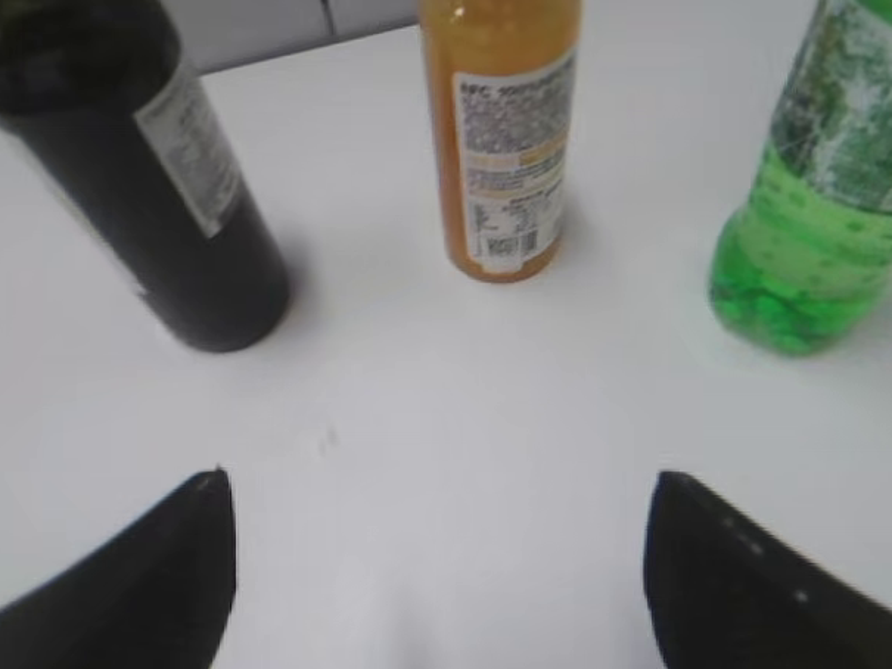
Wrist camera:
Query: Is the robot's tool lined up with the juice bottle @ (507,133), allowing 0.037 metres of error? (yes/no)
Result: no
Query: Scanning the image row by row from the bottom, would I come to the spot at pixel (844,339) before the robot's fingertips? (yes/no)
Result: no
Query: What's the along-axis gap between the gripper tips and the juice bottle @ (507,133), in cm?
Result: 13.5 centimetres
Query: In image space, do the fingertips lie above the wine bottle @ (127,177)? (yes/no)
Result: no
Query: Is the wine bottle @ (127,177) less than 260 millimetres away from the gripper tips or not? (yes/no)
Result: yes
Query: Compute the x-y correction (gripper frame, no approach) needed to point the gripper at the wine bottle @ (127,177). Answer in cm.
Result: left 8.6 centimetres, then up 4.2 centimetres
